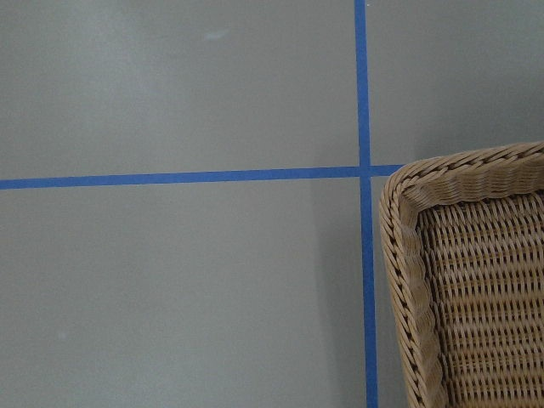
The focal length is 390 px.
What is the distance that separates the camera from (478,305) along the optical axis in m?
0.332

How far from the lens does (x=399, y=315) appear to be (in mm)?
291

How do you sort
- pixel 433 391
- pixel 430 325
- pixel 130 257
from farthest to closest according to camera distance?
pixel 130 257
pixel 430 325
pixel 433 391

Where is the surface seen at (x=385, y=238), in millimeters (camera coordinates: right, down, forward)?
(86, 25, 298)

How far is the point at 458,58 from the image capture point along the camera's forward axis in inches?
14.23

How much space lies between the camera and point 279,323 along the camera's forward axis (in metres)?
0.371

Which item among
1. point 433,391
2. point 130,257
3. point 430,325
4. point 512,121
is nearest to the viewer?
point 433,391

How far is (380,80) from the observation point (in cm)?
37.1

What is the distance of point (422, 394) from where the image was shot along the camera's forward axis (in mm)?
285

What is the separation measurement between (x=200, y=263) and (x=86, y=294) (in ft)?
0.412

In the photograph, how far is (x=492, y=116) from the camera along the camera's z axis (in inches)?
13.92

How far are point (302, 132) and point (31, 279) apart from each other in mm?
321

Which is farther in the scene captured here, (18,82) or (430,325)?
(18,82)

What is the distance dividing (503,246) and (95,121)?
408mm

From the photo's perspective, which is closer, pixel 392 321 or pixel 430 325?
pixel 430 325

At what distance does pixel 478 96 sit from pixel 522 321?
19.9 cm

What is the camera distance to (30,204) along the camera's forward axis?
1.380 feet

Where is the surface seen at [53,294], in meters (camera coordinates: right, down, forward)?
(-0.227, 0.092, 0.409)

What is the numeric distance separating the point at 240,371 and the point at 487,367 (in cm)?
21.6

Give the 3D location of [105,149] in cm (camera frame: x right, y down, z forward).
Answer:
(-17.3, -5.9, 41.1)

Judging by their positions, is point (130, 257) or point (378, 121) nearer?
point (378, 121)

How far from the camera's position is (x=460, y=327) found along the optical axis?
13.06 inches

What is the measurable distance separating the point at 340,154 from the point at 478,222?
0.133 meters
